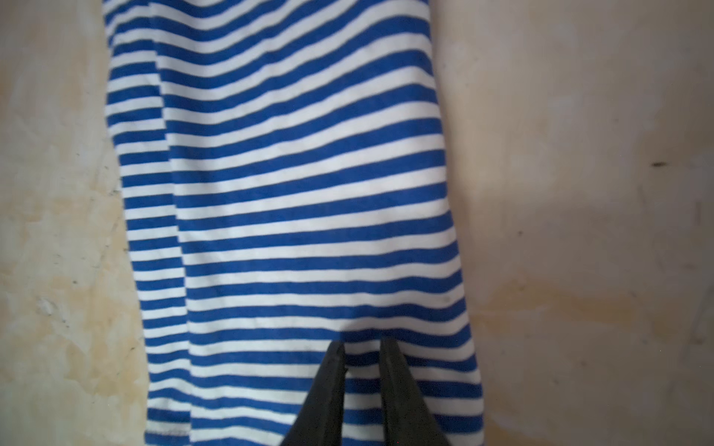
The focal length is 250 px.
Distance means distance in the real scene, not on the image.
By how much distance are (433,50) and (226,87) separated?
8.6 centimetres

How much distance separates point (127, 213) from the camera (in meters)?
0.126

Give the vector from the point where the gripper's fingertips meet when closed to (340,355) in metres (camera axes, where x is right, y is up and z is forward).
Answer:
(-0.007, 0.006, -0.006)

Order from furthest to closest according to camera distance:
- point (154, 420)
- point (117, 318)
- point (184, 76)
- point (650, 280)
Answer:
1. point (117, 318)
2. point (154, 420)
3. point (184, 76)
4. point (650, 280)

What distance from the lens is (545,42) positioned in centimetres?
7.8

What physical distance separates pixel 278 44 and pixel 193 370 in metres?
0.142

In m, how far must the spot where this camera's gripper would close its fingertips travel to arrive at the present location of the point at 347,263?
0.036

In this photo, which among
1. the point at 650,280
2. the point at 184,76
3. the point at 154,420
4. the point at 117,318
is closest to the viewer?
the point at 650,280

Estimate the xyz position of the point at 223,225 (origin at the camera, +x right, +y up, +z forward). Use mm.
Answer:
(-60, -2, 111)

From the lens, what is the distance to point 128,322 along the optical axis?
15.3 cm

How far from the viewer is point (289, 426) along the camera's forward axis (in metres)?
0.109

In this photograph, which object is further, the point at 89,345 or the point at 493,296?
the point at 89,345

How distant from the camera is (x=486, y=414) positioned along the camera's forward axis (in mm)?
89

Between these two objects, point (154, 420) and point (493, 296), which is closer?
point (493, 296)

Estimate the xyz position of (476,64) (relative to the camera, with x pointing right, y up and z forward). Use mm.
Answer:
(40, 49, 85)

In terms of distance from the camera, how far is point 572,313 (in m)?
0.080

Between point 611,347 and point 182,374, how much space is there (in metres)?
0.180

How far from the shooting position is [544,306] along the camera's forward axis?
0.082 metres

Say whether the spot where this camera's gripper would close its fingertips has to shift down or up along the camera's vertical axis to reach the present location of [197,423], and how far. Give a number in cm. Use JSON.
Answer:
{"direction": "down", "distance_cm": 4.1}

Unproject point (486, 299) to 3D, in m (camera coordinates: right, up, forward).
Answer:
(0.045, -0.026, 0.087)

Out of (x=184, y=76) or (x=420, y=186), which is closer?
(x=420, y=186)

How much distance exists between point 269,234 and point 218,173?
0.035m

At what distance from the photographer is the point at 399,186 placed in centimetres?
8.8

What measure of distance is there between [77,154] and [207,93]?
0.406ft

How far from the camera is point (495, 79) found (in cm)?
8.3

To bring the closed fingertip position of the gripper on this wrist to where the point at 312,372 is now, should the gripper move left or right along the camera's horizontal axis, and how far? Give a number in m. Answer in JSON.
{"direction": "left", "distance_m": 0.019}

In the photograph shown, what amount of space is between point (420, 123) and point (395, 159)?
0.52 inches
